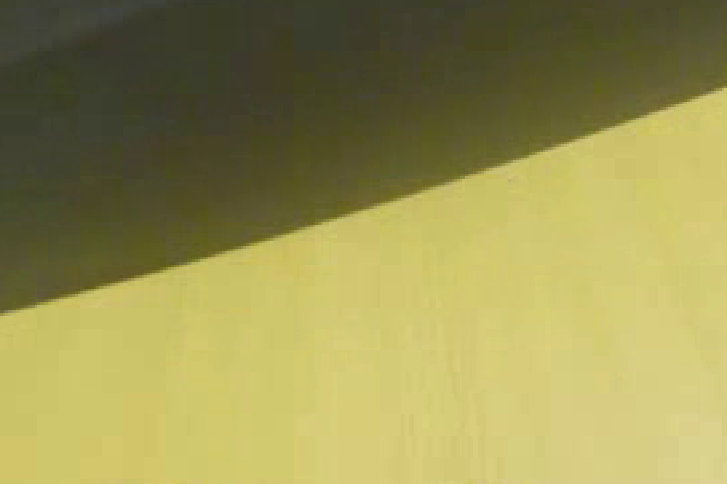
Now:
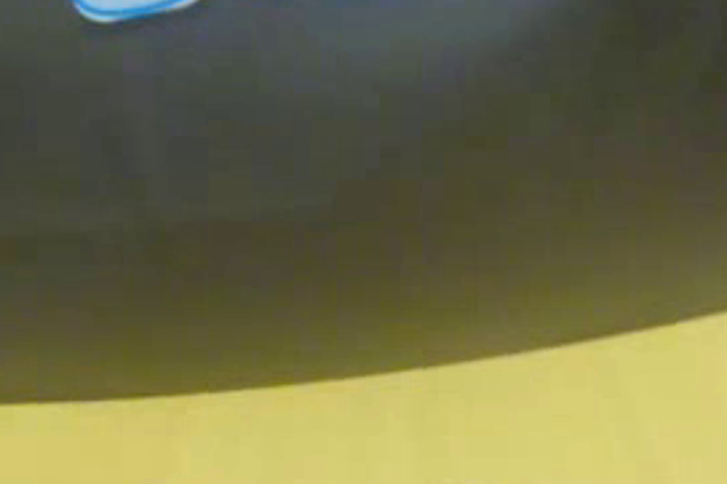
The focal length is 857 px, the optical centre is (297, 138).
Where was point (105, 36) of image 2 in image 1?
out of view
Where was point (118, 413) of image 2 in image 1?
[228, 271]
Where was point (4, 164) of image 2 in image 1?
out of view
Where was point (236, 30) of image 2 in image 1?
out of view
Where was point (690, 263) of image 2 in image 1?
out of view
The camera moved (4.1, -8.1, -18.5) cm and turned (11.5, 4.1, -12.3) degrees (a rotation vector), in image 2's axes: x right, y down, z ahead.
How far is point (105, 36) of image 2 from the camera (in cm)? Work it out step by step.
Match in image 1: out of view, so can't triangulate
Depth by eye ≈ 64.5 cm
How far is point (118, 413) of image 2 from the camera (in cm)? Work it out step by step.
Match in image 1: (228, 271)
Lens distortion: too large to triangulate
Depth by eye ≈ 66.2 cm
